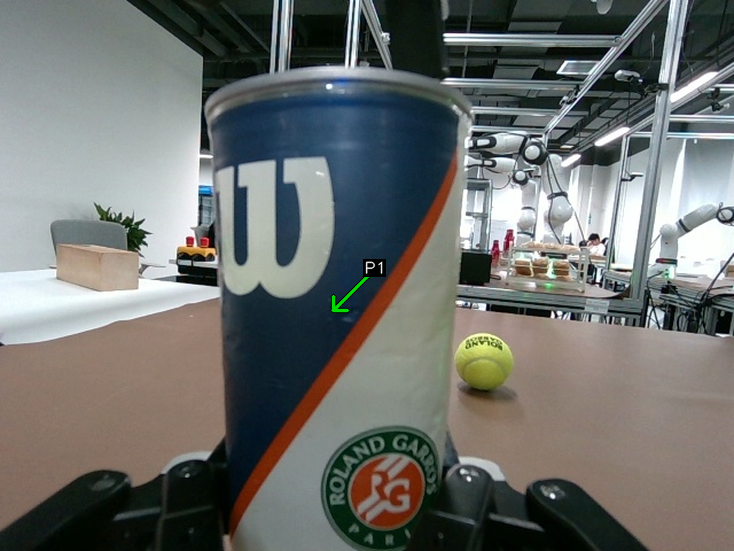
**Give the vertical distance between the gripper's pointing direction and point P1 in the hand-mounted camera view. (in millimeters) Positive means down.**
-62

